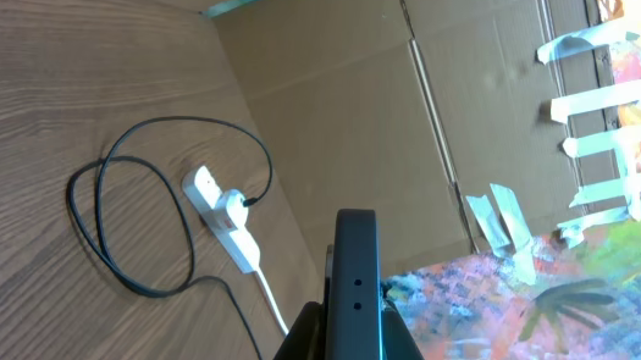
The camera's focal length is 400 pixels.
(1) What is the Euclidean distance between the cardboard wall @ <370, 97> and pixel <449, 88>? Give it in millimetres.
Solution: Around 193 millimetres.
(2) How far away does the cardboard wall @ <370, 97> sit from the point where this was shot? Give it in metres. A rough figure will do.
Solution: Around 0.97 metres.
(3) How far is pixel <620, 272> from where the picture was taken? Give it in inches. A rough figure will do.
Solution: Around 41 inches.
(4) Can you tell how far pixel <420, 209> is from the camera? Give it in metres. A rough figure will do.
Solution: Around 1.05 metres.
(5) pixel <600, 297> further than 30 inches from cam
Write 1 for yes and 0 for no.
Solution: 1
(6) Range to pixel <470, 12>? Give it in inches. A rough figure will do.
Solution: Around 35 inches.
